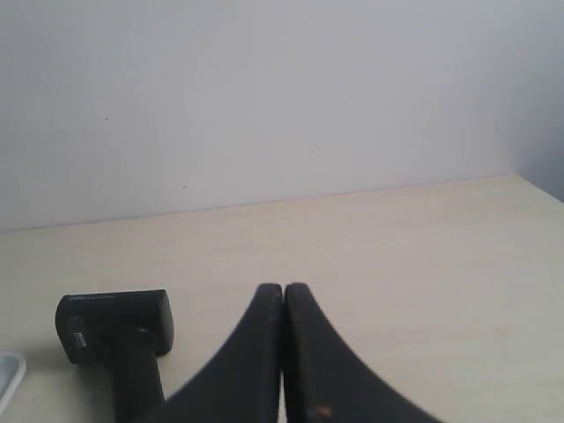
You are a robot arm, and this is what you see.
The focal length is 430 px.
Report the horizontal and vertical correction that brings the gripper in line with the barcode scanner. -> left: 14.0 cm, down: 17.7 cm
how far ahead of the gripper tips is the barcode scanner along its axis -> 22.4 cm
